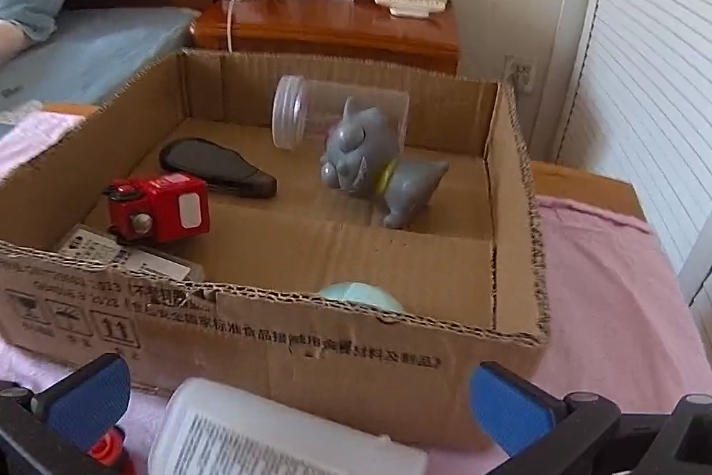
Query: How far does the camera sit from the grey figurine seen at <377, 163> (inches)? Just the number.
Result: 11.6
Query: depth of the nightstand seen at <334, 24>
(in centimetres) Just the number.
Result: 87.2
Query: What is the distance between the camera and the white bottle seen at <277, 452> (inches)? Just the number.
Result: 5.9
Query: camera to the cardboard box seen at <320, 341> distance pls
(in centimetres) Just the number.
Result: 18.1
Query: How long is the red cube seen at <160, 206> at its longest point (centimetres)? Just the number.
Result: 5.3
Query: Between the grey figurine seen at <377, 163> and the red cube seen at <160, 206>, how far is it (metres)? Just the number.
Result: 0.121
